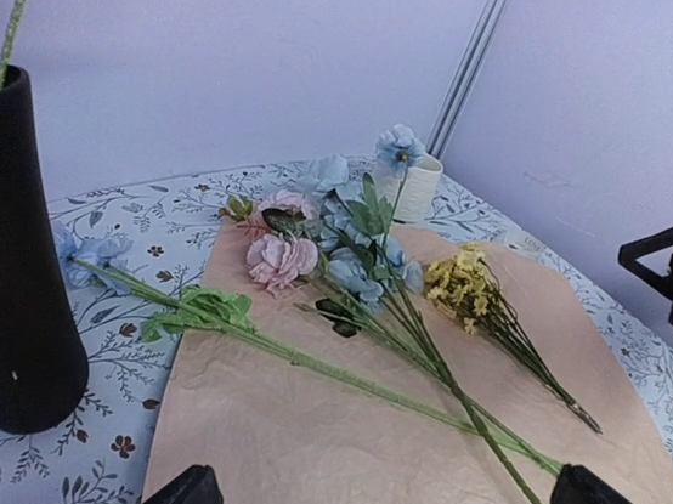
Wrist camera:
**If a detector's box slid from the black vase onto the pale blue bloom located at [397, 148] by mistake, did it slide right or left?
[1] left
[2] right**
2

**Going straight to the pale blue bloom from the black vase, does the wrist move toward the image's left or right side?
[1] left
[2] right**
2

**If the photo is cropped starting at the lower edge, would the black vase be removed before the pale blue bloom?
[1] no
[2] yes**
2

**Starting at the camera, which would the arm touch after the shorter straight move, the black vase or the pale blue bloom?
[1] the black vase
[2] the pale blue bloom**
1

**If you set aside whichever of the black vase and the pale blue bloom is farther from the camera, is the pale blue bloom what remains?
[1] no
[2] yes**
1

